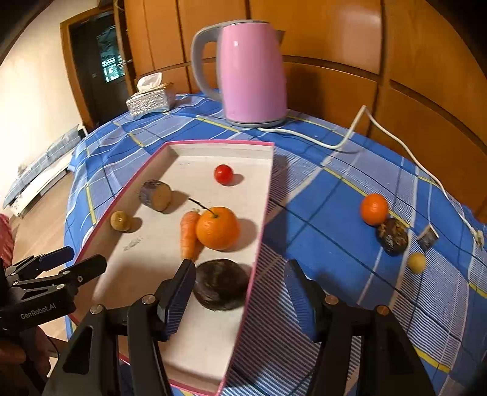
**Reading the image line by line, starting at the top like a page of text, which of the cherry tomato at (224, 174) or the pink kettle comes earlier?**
The pink kettle

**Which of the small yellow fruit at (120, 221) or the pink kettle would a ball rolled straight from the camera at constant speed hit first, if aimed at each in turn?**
The small yellow fruit

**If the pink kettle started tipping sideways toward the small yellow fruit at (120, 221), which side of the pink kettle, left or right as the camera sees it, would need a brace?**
Left

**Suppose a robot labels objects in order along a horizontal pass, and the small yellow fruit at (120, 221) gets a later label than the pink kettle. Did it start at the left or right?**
Right

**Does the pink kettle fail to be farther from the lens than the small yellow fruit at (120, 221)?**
No

